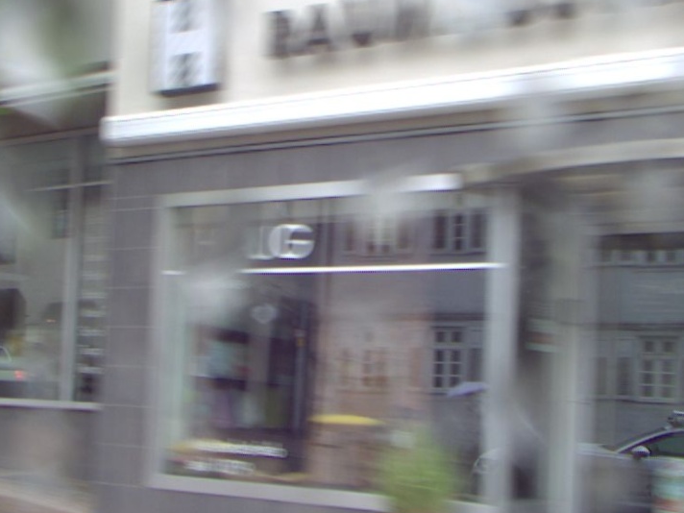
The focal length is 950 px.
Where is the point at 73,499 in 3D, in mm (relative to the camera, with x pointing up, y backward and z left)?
(-2040, -8034, 2367)

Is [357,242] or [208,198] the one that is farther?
[357,242]

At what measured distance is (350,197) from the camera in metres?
6.73

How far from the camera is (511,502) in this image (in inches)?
259

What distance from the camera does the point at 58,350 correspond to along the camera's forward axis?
10.1m

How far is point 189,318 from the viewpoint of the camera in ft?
24.9

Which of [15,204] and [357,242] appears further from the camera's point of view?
[15,204]

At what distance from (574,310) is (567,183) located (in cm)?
115

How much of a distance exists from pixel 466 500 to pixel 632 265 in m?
4.90

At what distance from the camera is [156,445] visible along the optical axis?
7067 mm

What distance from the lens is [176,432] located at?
735 cm

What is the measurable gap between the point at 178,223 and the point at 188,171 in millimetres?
431

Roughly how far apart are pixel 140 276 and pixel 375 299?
6.03 ft

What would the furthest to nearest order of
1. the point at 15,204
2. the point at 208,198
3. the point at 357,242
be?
the point at 15,204, the point at 357,242, the point at 208,198

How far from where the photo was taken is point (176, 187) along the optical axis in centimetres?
730

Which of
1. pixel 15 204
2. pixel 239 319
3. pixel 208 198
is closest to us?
pixel 208 198

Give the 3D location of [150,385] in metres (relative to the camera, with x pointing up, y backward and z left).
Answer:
(-0.95, -7.15, 1.47)

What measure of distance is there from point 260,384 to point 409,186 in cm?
294

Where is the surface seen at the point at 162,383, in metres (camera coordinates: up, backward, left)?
(-0.93, -7.08, 1.36)

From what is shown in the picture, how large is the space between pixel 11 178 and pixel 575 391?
7.13m

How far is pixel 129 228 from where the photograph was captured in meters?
7.46

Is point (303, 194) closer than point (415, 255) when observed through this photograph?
Yes

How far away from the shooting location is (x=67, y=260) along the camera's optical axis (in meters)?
9.39
